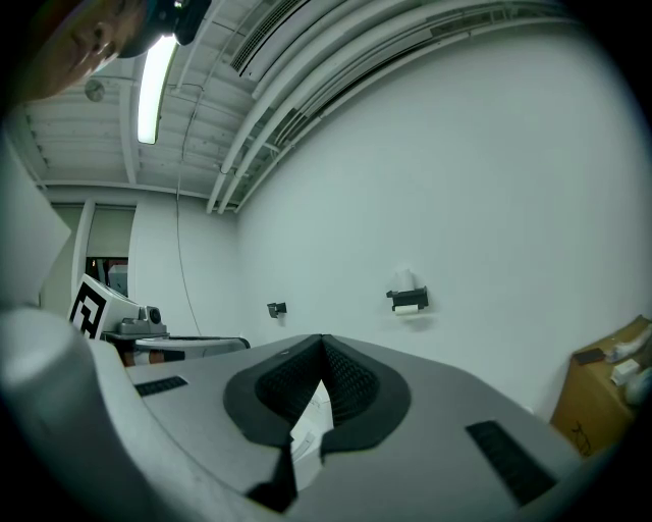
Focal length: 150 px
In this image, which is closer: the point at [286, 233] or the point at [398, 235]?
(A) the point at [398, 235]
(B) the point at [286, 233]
A
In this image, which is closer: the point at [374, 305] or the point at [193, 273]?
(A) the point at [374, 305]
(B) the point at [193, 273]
A
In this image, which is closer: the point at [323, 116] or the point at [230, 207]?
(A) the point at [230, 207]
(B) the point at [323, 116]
B
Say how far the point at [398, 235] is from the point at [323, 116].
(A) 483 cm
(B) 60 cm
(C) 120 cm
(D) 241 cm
C
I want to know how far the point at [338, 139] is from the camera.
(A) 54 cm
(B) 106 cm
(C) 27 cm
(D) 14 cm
B
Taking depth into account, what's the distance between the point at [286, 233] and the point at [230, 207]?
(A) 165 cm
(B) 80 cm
A
